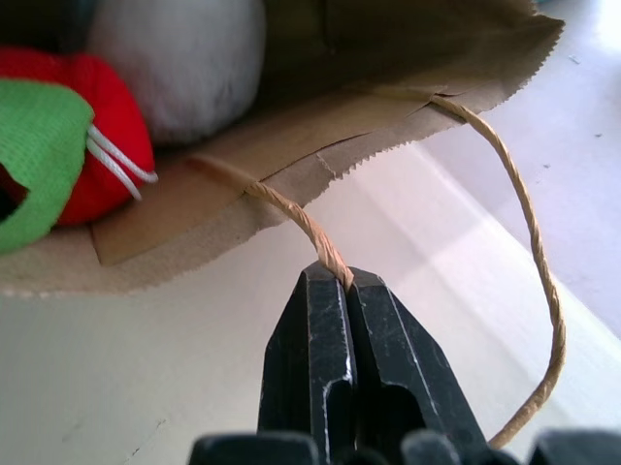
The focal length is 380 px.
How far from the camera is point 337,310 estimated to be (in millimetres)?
71

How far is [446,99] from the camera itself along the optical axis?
0.410ft

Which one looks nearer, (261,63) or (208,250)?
(208,250)

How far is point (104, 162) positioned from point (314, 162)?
2.46 inches

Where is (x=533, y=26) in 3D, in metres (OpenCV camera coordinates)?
(0.078, -0.072, 0.132)

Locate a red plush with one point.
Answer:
(73, 145)

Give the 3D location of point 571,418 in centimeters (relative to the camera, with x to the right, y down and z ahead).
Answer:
(10.1, 7.1, 14.6)

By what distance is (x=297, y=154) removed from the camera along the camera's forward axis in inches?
4.56

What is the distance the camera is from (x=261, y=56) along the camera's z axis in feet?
0.58

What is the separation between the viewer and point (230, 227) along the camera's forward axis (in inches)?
4.11

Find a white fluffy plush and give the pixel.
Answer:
(175, 58)

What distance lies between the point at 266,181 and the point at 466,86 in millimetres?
77

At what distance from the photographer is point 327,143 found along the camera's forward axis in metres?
0.12

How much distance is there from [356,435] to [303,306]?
24mm

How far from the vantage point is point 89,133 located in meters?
0.11

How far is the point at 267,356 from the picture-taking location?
67 mm

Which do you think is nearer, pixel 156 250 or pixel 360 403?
pixel 360 403

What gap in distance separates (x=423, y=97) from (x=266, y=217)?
68 millimetres

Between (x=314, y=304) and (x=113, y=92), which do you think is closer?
(x=314, y=304)
